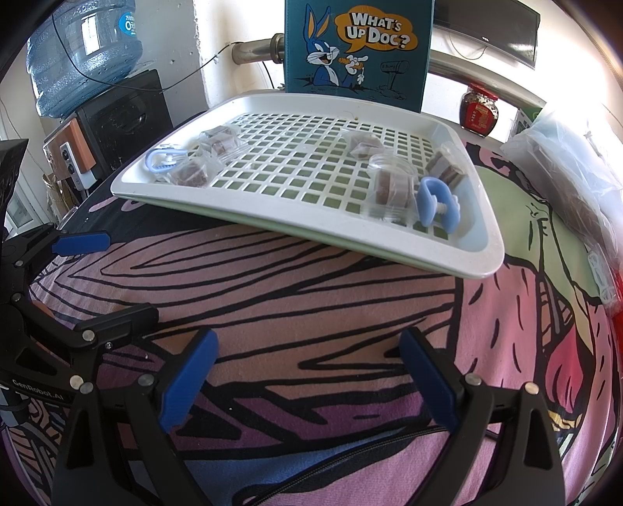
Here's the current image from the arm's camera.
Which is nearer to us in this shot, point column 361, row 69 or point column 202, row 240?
Point column 202, row 240
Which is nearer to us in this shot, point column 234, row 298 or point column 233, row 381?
Point column 233, row 381
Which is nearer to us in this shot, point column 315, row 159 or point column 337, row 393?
Point column 337, row 393
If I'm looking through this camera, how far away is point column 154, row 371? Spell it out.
One hundred three millimetres
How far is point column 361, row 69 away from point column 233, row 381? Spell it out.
Four hundred sixty-seven millimetres
